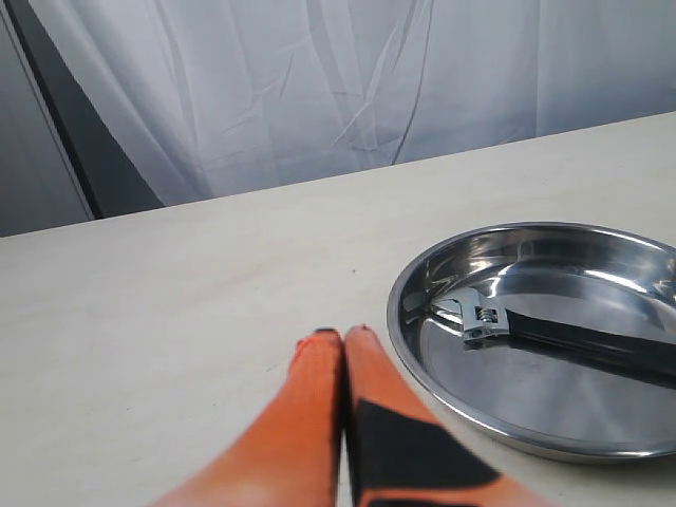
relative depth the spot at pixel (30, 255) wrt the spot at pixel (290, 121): -14.4 cm
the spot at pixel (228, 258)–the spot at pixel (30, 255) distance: 26.1 cm
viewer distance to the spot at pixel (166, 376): 41.5 cm
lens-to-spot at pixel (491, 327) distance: 40.0 cm
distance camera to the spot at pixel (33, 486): 33.8 cm
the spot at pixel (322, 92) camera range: 76.7 cm
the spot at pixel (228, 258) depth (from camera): 57.1 cm
